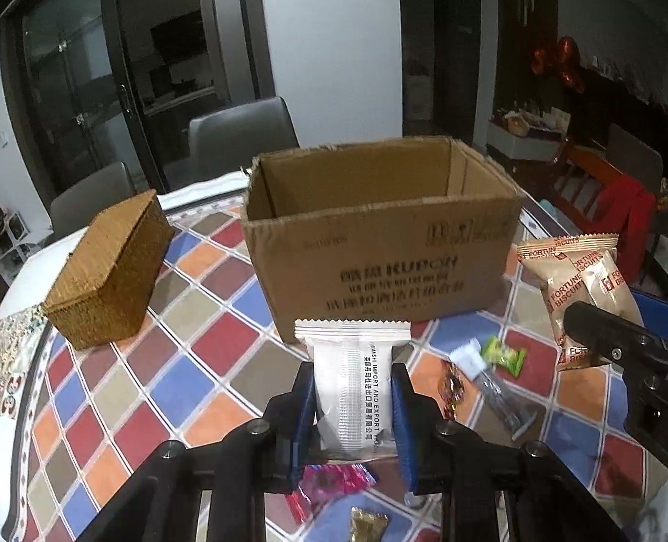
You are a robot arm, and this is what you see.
What depth would a depth sensor at the camera report for the open cardboard box near (380, 257)? (in cm)
23.3 centimeters
What depth would a depth sensor at the camera report for the closed wicker basket near (106, 275)? (in cm)
29.2 centimeters
What depth would a depth sensor at the camera report for the spot at pixel (385, 245)? (in cm)
22.5 centimeters
What depth would a depth sensor at the camera report for the spot at pixel (263, 371)? (in cm)
28.8 centimeters
What depth would a depth sensor at the camera report for the white snack packet near (353, 383)? (in cm)
10.0 centimeters
